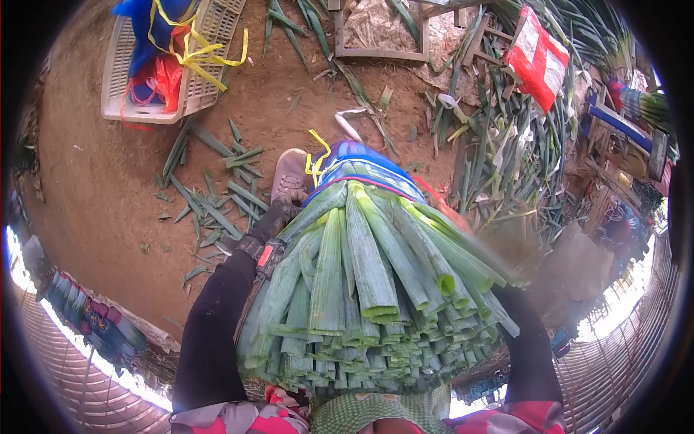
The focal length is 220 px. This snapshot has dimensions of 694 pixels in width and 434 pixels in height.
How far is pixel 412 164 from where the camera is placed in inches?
31.32

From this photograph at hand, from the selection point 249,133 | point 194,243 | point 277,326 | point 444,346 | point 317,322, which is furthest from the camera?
point 194,243

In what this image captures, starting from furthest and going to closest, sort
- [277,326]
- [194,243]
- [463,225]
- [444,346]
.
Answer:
[194,243] > [463,225] > [444,346] > [277,326]

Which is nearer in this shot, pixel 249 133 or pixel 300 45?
pixel 300 45

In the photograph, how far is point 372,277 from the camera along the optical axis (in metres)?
0.189

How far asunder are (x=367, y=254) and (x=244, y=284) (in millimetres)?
220

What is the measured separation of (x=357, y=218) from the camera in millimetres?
277

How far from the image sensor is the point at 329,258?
0.873 ft

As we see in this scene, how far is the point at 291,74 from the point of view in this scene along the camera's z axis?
1.914 feet

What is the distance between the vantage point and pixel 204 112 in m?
0.601

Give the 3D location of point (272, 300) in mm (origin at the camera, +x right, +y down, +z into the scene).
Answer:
(-95, 109, 263)

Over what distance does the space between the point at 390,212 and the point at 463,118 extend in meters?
0.628

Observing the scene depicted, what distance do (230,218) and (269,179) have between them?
26.2 centimetres

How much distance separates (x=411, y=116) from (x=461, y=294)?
67.4 cm

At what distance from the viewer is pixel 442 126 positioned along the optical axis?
0.712 metres

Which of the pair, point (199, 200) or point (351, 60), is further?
point (199, 200)

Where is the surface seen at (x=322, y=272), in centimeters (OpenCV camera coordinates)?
(-2.8, 6.5, 24.9)

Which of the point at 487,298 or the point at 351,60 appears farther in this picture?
the point at 351,60

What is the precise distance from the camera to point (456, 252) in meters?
0.230

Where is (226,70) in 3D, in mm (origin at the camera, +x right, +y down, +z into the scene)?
(-393, -478, 537)

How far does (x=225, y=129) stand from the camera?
2.137 feet

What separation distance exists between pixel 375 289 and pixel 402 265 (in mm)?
44

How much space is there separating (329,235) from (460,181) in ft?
2.533
